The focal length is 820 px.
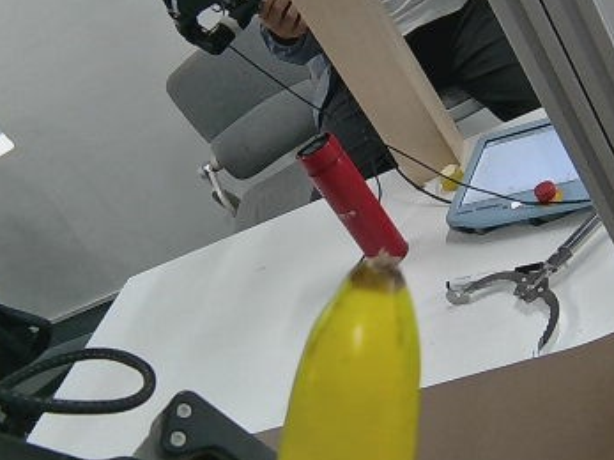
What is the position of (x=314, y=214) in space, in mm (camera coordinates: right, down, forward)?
(14, -28, 1537)

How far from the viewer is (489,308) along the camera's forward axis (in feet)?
3.34

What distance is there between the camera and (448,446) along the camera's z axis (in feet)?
2.41

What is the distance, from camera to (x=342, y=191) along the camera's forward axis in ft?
3.85

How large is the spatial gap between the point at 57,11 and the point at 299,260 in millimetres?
1806

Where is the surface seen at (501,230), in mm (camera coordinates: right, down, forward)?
(274, 1, 1134)

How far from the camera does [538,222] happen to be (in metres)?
1.09

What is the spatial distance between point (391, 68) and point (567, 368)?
2.238 feet

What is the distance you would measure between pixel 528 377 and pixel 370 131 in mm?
920

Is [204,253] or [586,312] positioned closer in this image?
[586,312]

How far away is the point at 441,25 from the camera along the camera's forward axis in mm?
1643

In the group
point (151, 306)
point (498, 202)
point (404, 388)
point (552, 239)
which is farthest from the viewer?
point (151, 306)

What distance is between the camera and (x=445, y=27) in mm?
1643

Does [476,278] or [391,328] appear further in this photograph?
[476,278]

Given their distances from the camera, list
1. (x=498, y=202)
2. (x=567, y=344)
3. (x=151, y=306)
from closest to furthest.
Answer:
(x=567, y=344) < (x=498, y=202) < (x=151, y=306)

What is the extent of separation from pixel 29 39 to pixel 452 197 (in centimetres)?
210.5

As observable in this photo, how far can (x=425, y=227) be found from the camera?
1261 mm

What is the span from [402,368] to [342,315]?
22mm

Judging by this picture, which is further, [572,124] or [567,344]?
[567,344]

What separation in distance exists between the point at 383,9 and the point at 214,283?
596mm

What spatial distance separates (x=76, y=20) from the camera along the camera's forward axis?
2842mm

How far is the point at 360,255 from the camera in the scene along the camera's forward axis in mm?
1318

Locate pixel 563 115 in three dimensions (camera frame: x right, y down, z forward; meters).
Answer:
(0.180, -0.081, 0.564)
